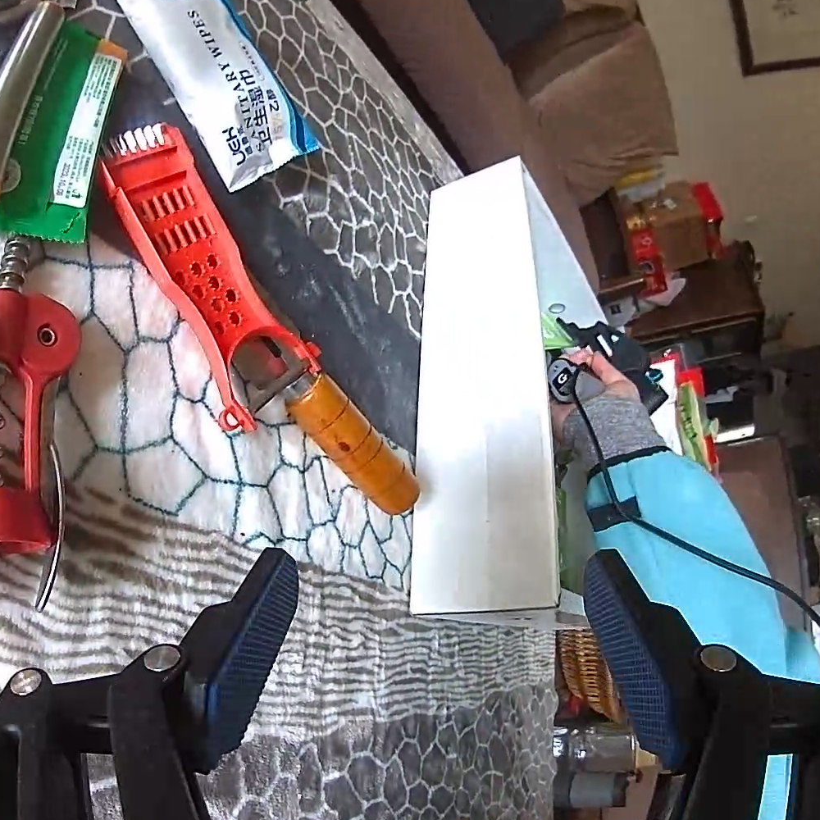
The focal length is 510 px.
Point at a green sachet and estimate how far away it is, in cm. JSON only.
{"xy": [53, 154], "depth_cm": 13.2}
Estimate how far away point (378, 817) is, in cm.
23.4
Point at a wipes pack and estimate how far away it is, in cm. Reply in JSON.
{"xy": [248, 125], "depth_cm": 22.5}
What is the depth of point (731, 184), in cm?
193.5
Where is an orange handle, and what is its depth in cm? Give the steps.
Pixel: (321, 410)
Edge pixels: (337, 465), (376, 431)
Apparent span = sqrt((376 - 337)**2 + (465 - 431)**2) = 52 px
Real span ~ 2.7 cm
Distance = focal length * real span / apparent span = 510 * 2.7 / 52 = 26.5 cm
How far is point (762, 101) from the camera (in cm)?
146.8
